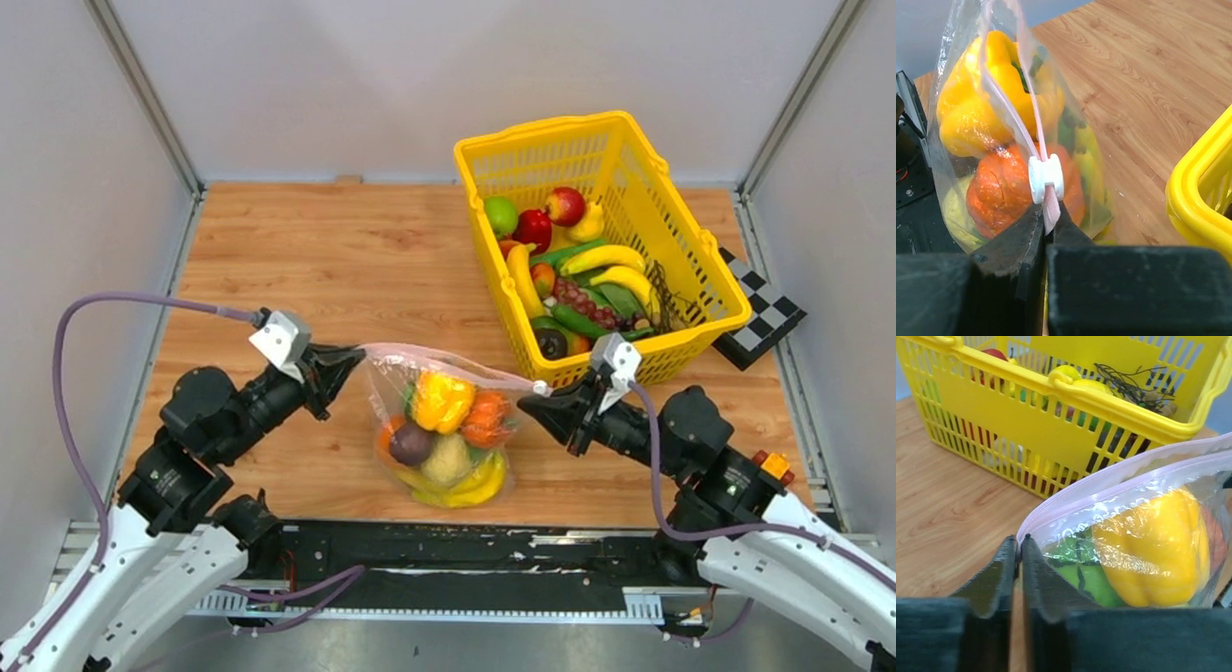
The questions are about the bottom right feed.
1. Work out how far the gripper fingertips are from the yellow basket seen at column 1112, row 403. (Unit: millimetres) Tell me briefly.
About 218 millimetres.
